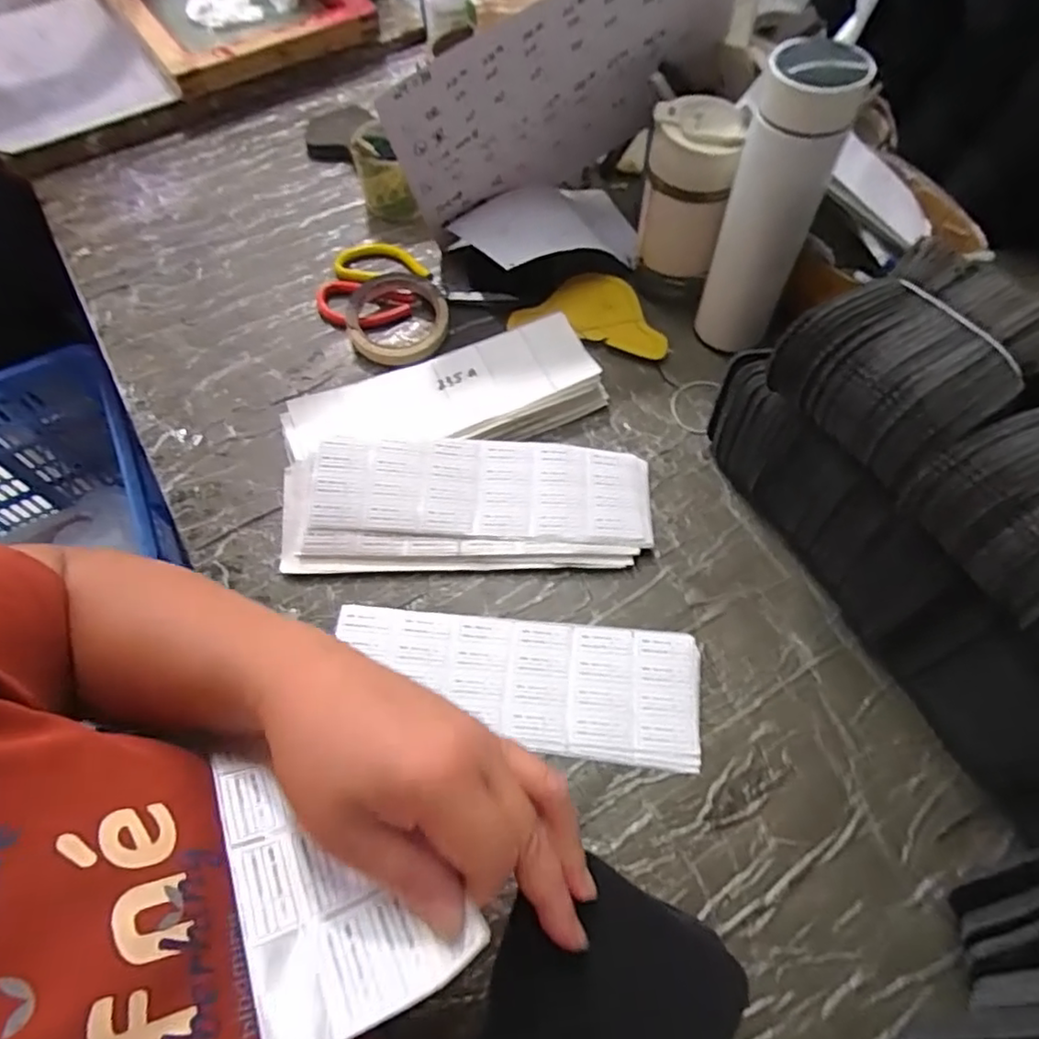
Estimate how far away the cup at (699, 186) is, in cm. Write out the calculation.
Edge pixels: (705, 94), (675, 280)
Actual span ≈ 16.6 cm
Span in pixels = sqrt((705 - 675)^2 + (280 - 94)^2) = 188 px
Focal length ≈ 640 px
Distance from the camera = focal length * actual span / span in pixels = 640 * 16.6 / 188 = 56.5 cm
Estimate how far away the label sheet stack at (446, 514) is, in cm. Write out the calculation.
Edge pixels: (282, 509), (650, 502)
Actual span ≈ 28.8 cm
Span in pixels = sqrt((650 - 282)^2 + (509 - 502)^2) = 368 px
Distance from the camera = focal length * actual span / span in pixels = 640 * 28.8 / 368 = 50.1 cm
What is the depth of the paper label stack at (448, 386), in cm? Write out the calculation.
Edge pixels: (290, 458), (595, 359)
Actual span ≈ 27.4 cm
Span in pixels = sqrt((595 - 290)^2 + (458 - 359)^2) = 321 px
Distance from the camera = focal length * actual span / span in pixels = 640 * 27.4 / 321 = 54.6 cm
